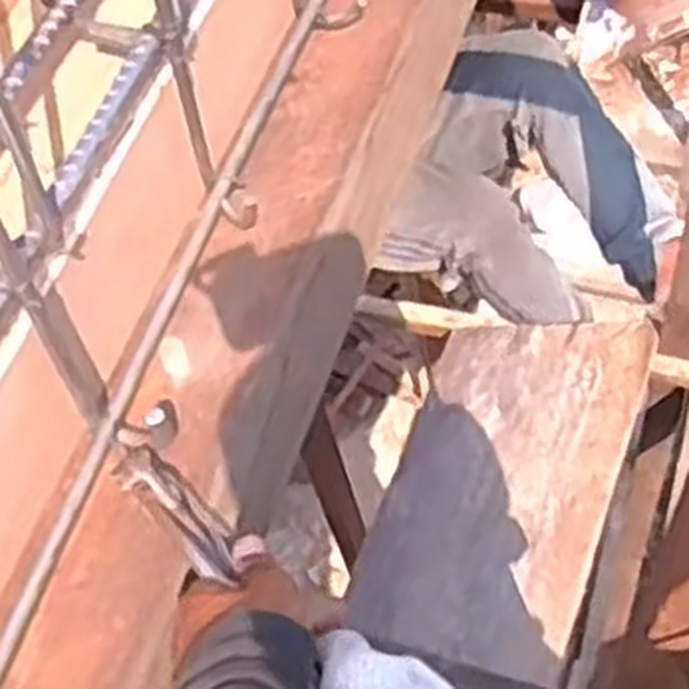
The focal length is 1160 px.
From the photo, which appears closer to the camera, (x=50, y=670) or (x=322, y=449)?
(x=50, y=670)

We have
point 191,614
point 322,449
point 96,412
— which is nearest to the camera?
point 191,614

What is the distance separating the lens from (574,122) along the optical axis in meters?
1.590

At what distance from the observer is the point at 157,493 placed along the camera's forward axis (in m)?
0.608

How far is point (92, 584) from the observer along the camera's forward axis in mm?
611

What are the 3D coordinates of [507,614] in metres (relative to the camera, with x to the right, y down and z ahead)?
(0.200, 0.328, 1.416)

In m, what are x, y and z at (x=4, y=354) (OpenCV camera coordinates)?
(-0.157, 0.004, 0.570)

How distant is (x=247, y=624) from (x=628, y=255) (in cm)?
130.2

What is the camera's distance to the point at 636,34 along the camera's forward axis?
180.0 cm

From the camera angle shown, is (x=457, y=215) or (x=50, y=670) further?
(x=457, y=215)

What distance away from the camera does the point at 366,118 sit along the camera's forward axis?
0.755 metres

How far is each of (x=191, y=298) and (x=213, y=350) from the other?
0.119ft

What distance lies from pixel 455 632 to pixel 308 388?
2.536 feet

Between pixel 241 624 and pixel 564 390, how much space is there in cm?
109.0

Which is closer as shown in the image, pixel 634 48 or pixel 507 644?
pixel 507 644

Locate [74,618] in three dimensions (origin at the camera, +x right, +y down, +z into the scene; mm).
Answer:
(-131, 135, 604)

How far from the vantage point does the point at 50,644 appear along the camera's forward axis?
1.973ft

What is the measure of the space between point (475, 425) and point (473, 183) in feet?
1.067

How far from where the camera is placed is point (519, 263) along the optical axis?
1603 millimetres

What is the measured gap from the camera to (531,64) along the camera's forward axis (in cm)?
157.0

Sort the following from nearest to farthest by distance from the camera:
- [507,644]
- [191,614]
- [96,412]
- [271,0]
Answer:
[191,614] < [96,412] < [271,0] < [507,644]

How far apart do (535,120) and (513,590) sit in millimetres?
646

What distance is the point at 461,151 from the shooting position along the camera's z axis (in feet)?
5.366
